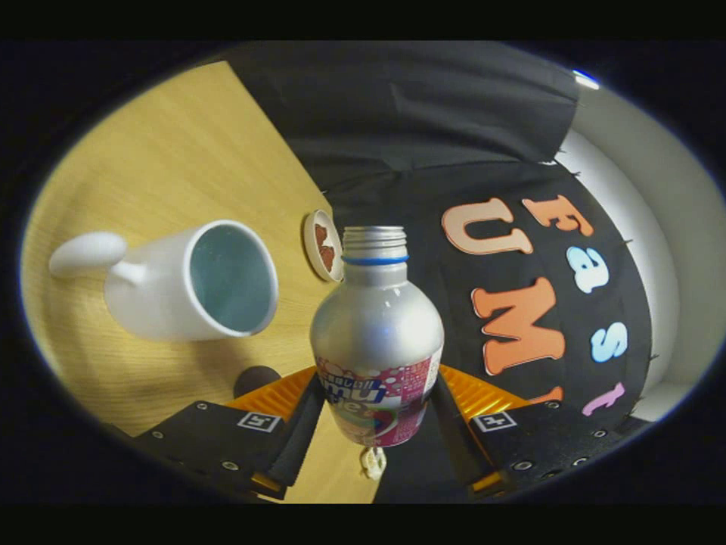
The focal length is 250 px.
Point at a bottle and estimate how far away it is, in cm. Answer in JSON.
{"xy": [376, 324], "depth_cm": 9.4}
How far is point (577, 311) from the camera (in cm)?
66.2
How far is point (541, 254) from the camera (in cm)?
77.0
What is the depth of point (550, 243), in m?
0.769
